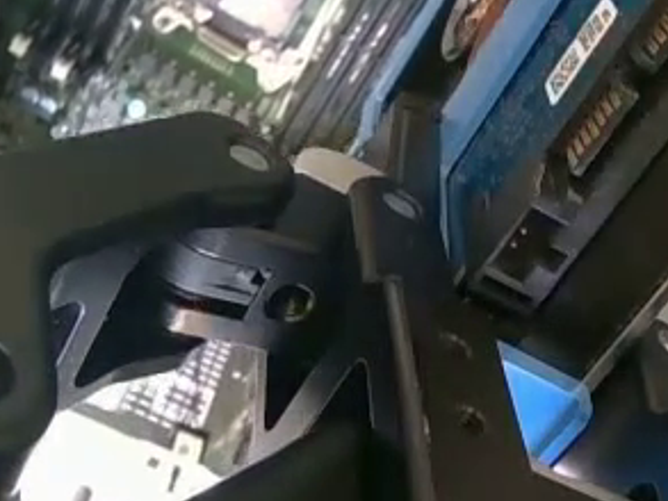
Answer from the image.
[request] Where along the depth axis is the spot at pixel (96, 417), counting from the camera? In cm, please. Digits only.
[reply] 38.5
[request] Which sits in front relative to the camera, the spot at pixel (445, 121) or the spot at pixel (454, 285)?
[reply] spot at pixel (454, 285)
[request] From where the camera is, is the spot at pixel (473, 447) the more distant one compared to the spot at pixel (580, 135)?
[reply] no
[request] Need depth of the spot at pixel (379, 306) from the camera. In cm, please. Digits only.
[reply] 9.2
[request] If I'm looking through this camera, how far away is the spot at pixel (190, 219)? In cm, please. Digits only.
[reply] 9.4
